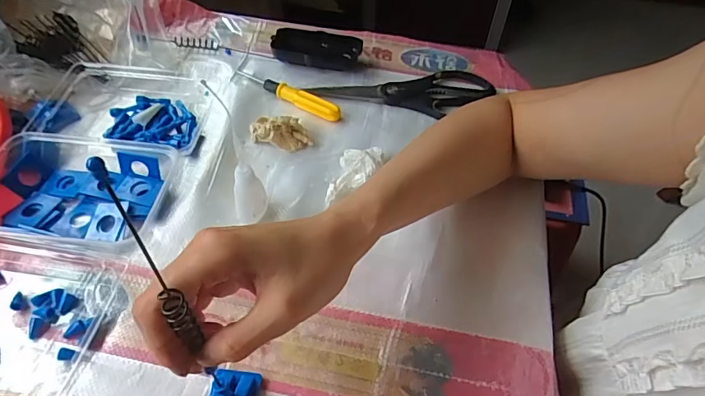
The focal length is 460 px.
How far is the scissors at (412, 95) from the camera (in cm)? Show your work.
Opposite edges: (304, 89), (496, 92)
True size across the line of sight ~ 22.3 cm
Apparent size = sqrt((496 - 304)**2 + (92 - 89)**2) = 192 px
Depth = focal length * true size / apparent size = 460 * 22.3 / 192 = 53.4 cm
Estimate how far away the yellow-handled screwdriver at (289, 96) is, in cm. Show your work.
Opposite edges: (236, 71), (341, 117)
True size across the line of sight ~ 13.2 cm
Apparent size = sqrt((341 - 236)**2 + (117 - 71)**2) = 115 px
Depth = focal length * true size / apparent size = 460 * 13.2 / 115 = 52.8 cm
